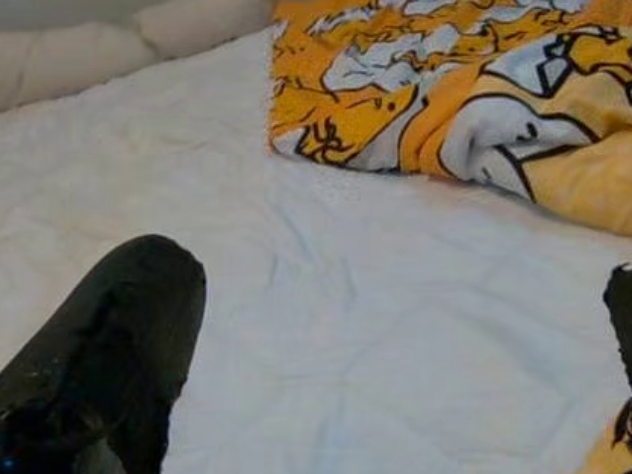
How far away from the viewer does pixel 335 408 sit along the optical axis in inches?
13.96

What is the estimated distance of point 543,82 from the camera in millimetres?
456

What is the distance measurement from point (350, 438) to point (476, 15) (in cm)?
70.5

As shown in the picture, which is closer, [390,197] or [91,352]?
[91,352]

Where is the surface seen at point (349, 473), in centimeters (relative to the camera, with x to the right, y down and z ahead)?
(1.8, 12.3, 32.0)

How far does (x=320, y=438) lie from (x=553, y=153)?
253mm

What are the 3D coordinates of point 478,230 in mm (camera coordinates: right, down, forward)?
(119, -4, 443)

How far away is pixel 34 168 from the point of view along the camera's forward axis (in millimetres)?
900

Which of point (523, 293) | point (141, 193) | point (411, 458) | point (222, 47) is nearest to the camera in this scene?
point (411, 458)

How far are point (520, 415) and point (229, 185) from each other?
42.0 cm

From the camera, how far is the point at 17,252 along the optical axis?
673 mm

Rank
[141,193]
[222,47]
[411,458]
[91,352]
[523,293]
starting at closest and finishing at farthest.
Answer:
[91,352] → [411,458] → [523,293] → [141,193] → [222,47]

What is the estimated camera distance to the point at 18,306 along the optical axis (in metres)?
0.572

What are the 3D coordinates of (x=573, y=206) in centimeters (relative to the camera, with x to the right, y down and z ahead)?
(17.4, -2.0, 40.3)

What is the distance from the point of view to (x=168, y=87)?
1.063 m

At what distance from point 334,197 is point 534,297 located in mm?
234

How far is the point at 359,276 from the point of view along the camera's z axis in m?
0.447

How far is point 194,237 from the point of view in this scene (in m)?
0.581

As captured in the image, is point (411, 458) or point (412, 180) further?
point (412, 180)

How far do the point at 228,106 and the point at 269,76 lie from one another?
0.097 m

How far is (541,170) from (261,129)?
1.375 feet

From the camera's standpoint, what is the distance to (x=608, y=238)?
0.386m

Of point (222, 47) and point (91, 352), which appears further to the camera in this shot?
point (222, 47)
